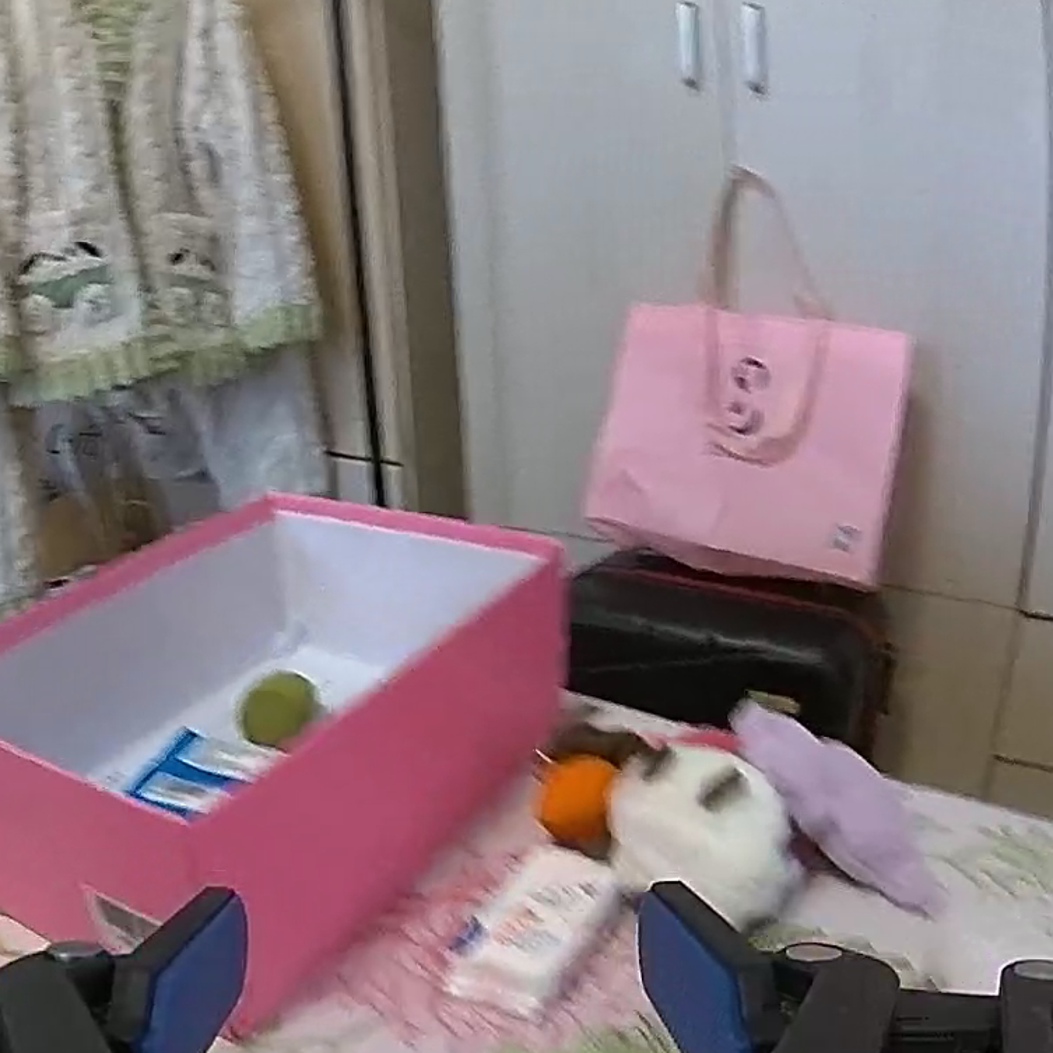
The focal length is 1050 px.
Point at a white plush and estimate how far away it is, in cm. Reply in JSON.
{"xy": [730, 845], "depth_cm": 39.9}
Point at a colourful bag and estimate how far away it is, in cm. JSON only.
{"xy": [746, 448], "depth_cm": 100.7}
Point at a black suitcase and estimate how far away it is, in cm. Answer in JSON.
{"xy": [676, 643], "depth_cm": 102.8}
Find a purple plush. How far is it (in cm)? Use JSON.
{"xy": [839, 801], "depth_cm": 43.4}
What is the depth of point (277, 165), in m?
1.286
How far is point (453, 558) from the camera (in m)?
0.582
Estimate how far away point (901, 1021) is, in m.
0.086
